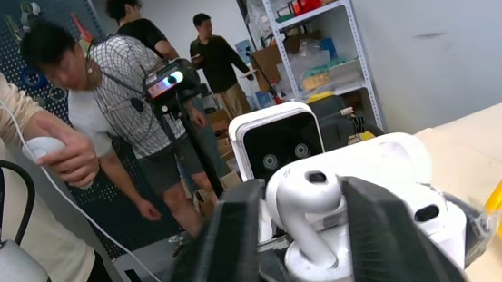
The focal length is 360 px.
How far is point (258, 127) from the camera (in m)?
0.189
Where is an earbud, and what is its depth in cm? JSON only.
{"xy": [304, 190], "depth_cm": 9.7}
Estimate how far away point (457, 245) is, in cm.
10.2
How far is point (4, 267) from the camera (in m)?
0.245
